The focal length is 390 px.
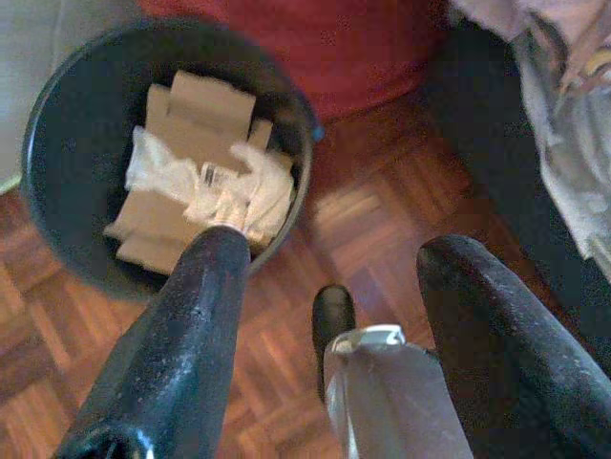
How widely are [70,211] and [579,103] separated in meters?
0.532

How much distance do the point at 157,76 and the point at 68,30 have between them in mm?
126

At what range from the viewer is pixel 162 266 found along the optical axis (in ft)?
1.524

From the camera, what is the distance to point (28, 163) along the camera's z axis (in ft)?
1.218

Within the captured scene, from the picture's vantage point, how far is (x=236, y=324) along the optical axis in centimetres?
8.3

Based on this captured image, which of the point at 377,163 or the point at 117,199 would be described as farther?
the point at 377,163

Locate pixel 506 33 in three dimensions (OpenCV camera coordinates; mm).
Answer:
(180, -178, 342)

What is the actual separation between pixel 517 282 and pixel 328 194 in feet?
1.958

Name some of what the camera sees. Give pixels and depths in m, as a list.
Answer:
- parquet floor (382, 210): 0.659 m
- black bin (38, 125): 0.372 m

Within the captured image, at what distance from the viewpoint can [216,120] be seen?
0.473 meters

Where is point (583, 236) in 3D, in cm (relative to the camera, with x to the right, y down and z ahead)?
(32.8, 0.7, 44.8)

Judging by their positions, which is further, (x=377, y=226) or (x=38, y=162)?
(x=377, y=226)

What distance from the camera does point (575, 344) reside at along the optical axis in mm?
61

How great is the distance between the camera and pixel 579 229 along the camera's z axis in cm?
44.8

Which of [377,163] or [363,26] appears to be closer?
[363,26]

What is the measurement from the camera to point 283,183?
17.94 inches

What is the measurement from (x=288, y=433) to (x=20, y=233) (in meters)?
0.583

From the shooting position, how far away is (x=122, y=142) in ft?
1.603
